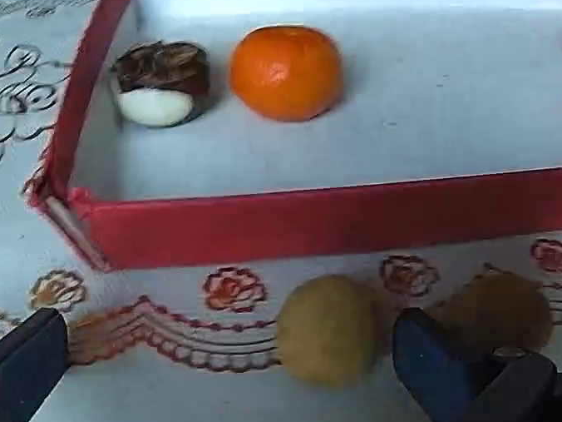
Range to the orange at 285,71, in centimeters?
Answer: 23.2 cm
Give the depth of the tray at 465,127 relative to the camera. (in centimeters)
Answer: 24.3 cm
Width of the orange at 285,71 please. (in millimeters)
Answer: 44 mm
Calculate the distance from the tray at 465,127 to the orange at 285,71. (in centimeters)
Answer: 7.9 cm
